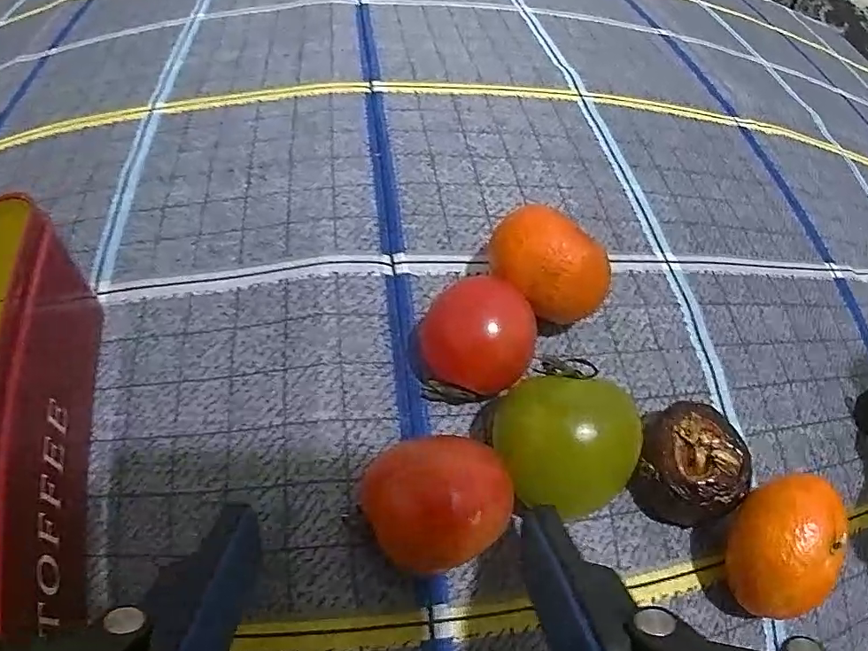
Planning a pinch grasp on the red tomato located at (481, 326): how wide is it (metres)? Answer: My estimate is 0.029 m.
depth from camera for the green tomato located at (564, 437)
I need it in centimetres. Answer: About 11.6 cm.
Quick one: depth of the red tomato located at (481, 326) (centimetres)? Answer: The camera is 13.4 cm from the red tomato located at (481, 326).
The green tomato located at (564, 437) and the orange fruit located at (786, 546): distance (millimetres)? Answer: About 66 mm, straight-line.
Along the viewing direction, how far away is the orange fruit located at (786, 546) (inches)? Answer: Estimated at 4.0 in.
